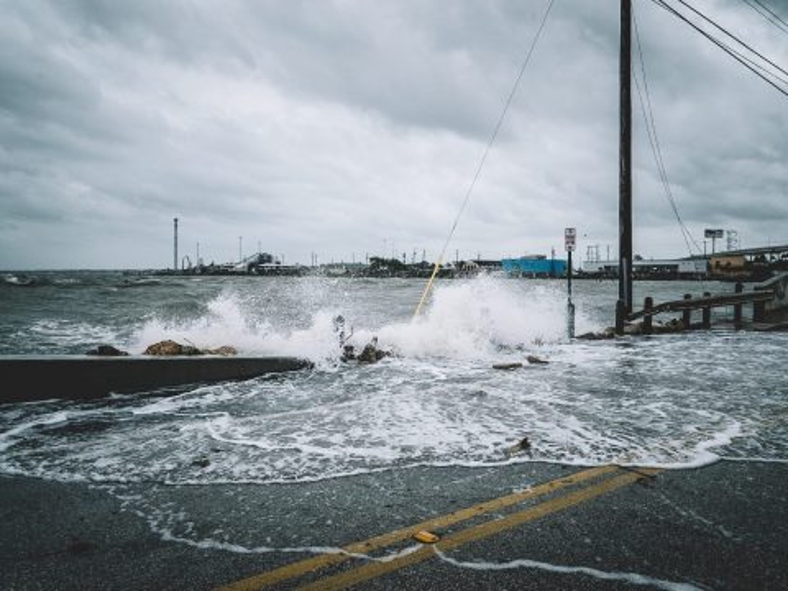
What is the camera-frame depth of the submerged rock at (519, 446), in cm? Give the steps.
Opposite edges: (508, 452), (530, 441)
Real span parallel to the image plane ≈ 24.3 cm
Apparent span = √((530 − 508)² + (452 − 441)²) = 25 px
Focal length ≈ 470 px
Distance from the camera = focal length × real span / apparent span = 470 × 24.3 / 25 = 456.8 cm
